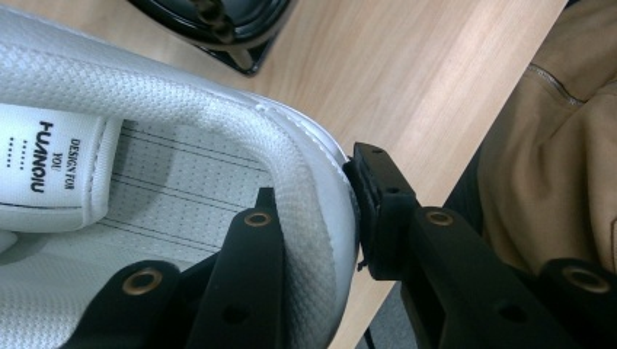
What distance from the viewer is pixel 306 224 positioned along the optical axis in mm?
76

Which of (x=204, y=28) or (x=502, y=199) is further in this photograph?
(x=502, y=199)

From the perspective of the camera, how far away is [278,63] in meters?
0.335

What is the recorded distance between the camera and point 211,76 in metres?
0.335

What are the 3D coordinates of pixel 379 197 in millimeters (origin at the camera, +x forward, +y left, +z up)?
(84, -19, -6)

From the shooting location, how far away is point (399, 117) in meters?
0.344

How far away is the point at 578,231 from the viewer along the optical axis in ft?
1.008

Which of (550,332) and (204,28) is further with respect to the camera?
(204,28)

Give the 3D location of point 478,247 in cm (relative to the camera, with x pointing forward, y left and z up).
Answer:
(6.7, -3.6, -1.6)

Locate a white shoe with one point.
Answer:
(146, 181)

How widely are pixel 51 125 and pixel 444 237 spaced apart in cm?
14.4

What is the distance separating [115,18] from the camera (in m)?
0.321

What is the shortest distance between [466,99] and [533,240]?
0.166 meters

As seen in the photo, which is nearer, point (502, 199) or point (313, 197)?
point (313, 197)

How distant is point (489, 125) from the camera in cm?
34.8

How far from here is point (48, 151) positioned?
4.88 inches

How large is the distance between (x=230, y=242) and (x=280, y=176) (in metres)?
0.023

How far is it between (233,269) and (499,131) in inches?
15.01
